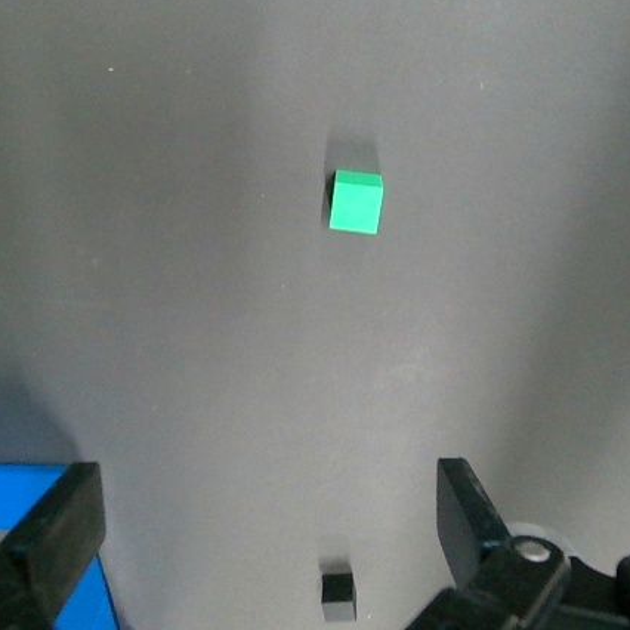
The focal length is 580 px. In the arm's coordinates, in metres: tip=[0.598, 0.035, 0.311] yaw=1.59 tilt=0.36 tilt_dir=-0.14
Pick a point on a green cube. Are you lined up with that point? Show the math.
Green cube: at (357, 190)
Going straight down, the gripper lands at: (316, 188)
Gap right in the picture ≈ 0.030 m
Gap up in the picture ≈ 0.007 m
Picture right, in the arm's axes = (cos(yaw), sin(yaw)) = (cos(1.59), sin(1.59)) = (-0.019, 1.000)
Picture up, in the arm's axes = (-sin(yaw), cos(yaw)) = (-1.000, -0.019)
Move = gap right · picture right + gap up · picture up = 0.030 · (-0.019, 1.000) + 0.007 · (-1.000, -0.019) = (-0.008, 0.030) m
Goal = tip + move = (0.598, 0.035) + (-0.008, 0.030) = (0.590, 0.065) m
Length of the move = √((-0.008)² + 0.030²) = 0.031 m
Lined up (within 0.02 m)? 0.031 ≥ 0.02, so no
